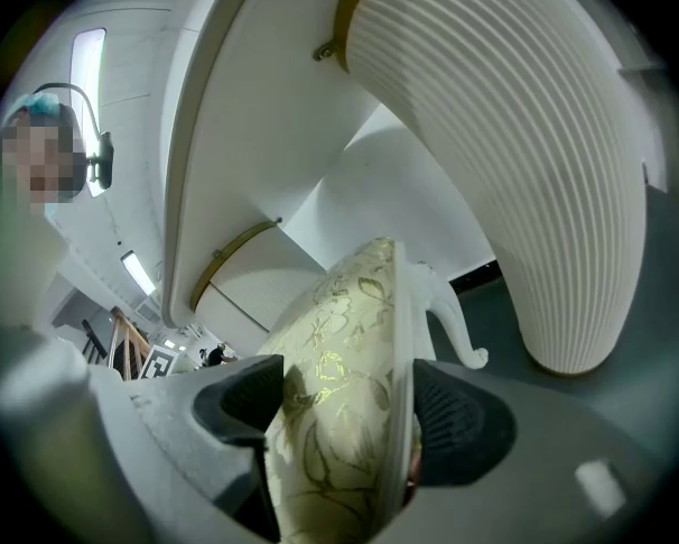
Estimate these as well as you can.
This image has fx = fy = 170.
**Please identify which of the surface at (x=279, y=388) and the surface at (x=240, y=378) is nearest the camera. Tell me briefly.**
Pretty sure it's the surface at (x=240, y=378).

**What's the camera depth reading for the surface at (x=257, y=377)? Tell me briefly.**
0.061 meters.

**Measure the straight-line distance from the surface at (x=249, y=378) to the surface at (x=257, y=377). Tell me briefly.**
Around 0.006 meters.

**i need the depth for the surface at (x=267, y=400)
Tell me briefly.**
Its depth is about 0.067 meters.

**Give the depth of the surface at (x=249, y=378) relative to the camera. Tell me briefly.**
Around 0.056 meters.

